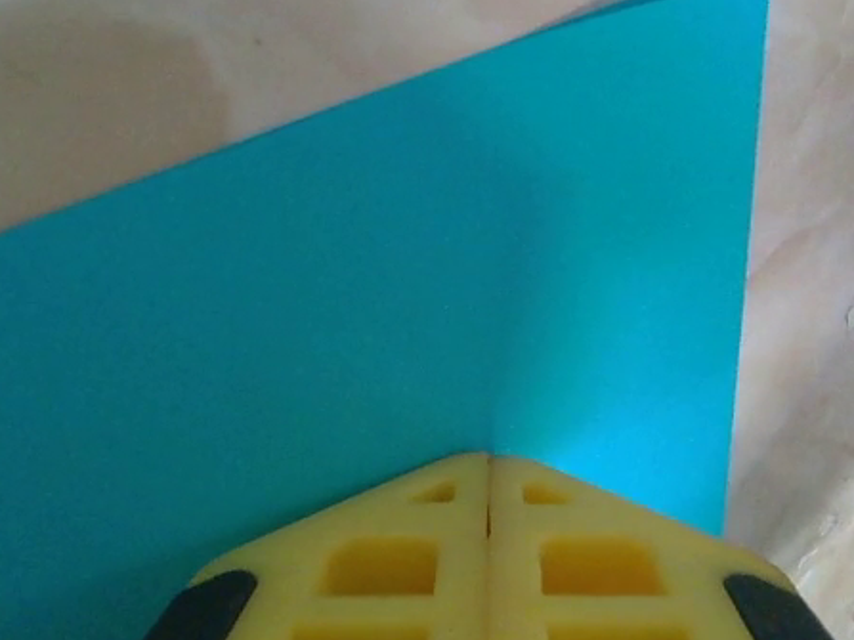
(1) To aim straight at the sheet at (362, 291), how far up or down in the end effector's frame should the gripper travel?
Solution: That's 1.4 inches up, gripper frame.
